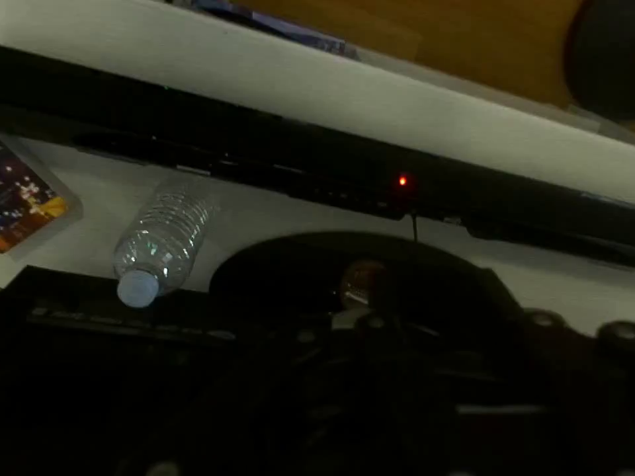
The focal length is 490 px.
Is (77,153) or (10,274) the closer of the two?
(77,153)

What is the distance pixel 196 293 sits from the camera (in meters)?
0.57

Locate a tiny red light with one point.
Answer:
[402,181]

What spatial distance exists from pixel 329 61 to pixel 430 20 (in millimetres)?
635

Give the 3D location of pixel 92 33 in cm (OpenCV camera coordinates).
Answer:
(-21.4, -19.6, 47.9)

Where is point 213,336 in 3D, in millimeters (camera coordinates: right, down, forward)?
(-104, 100, 495)

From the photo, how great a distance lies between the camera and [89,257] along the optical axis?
0.59 metres

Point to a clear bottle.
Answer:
[162, 238]

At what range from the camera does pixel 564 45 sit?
3.380ft

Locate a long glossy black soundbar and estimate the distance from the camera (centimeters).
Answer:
(290, 153), 45.7 centimeters

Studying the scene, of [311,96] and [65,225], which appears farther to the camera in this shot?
[65,225]

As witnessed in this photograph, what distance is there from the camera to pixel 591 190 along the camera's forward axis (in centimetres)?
55.8

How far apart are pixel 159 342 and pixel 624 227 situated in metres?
0.50

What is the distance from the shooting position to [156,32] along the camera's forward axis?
0.48 metres

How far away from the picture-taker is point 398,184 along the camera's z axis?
0.47 meters

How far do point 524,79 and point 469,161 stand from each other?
25.98 inches

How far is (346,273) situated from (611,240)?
299 millimetres

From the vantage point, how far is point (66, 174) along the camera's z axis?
544 mm

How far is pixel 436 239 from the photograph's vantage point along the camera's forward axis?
58.7 cm
